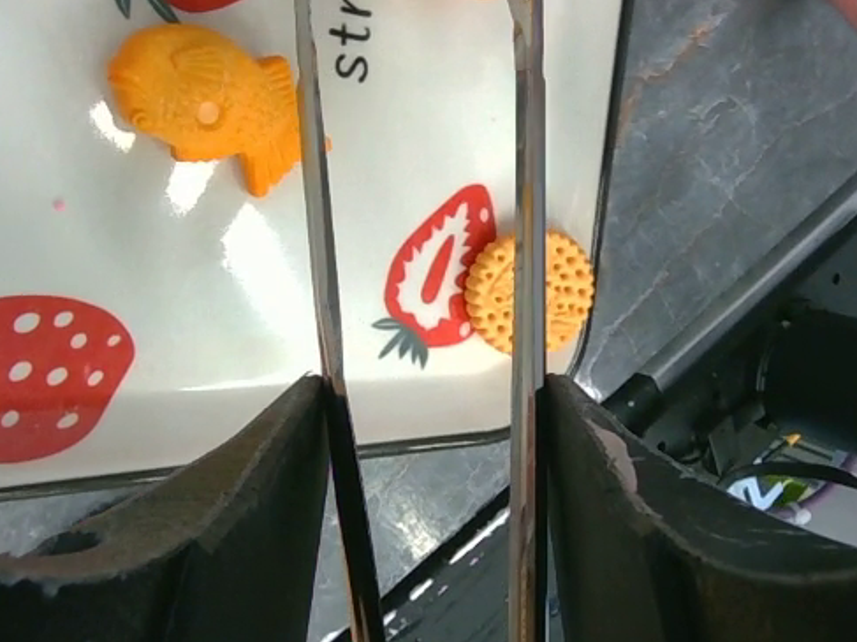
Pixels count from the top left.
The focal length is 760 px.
[request] Compared with the round orange biscuit at (569, 268), is the fish-shaped orange cake at (205, 97) on the right or the left in the picture?
[reply] Left.
[request] On screen, relative to the fish-shaped orange cake at (205, 97), is the round orange biscuit at (569, 268) up or down?
[reply] Down.
